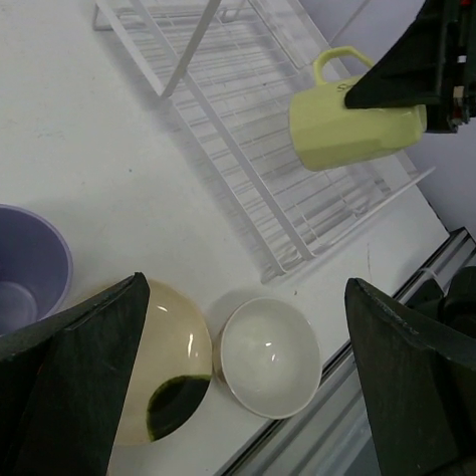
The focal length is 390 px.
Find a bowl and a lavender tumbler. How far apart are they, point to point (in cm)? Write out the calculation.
Bowl: pixel (265, 350), depth ≈ 45.3 cm
Lavender tumbler: pixel (6, 260), depth ≈ 31.7 cm
Difference across the image ≈ 24.0 cm
Depth difference = 45.3 - 31.7 = 13.6 cm
Distance = √(difference across the image² + depth difference²) = √(24.0² + 13.6²) = 27.6 cm
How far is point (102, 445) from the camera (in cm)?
11.0
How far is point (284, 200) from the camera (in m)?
0.558
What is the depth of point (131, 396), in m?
0.363
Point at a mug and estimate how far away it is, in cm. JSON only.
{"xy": [332, 135], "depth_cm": 35.6}
